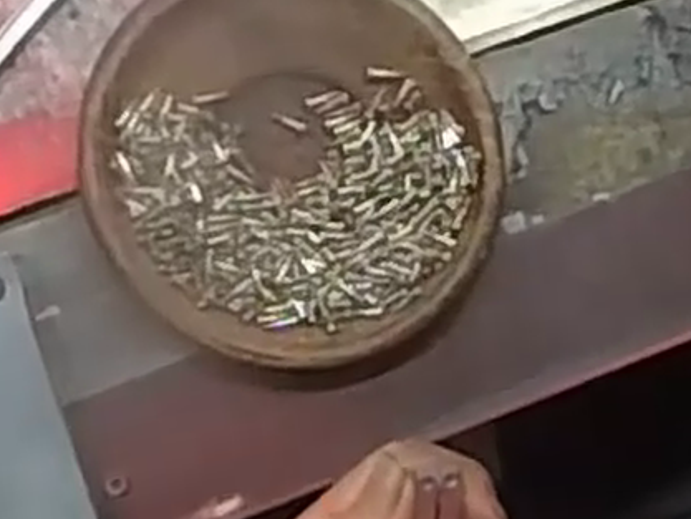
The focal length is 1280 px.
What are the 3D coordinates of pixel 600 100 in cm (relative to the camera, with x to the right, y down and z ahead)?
(7.7, -4.8, 38.5)

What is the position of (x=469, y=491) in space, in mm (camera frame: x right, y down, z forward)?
(32, 61, 329)

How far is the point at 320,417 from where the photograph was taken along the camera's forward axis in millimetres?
374

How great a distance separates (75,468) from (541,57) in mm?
182

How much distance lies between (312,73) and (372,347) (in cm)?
8.1

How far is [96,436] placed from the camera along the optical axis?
37.6cm

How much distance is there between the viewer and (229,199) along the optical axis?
1.217 feet

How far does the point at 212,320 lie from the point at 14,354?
5.8 cm

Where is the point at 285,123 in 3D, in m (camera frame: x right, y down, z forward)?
(-0.017, -0.039, 0.374)

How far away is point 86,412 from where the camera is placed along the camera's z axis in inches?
14.79

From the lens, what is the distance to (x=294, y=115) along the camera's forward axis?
375mm

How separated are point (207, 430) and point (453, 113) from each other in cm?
11.7

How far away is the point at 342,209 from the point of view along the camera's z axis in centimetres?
37.2

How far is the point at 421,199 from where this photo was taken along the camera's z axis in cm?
36.9

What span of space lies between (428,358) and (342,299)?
3.1cm

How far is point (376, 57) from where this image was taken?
14.66 inches

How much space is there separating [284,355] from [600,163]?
0.368ft

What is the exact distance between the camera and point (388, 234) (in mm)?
370
